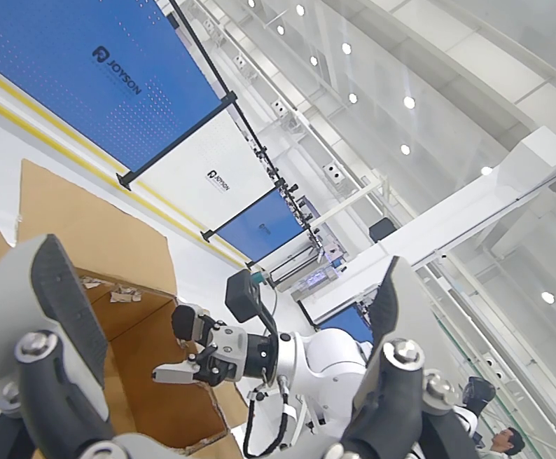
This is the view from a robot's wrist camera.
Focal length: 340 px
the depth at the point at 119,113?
2.24 metres
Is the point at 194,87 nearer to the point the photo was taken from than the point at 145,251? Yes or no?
no
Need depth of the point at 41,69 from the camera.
1.77 metres
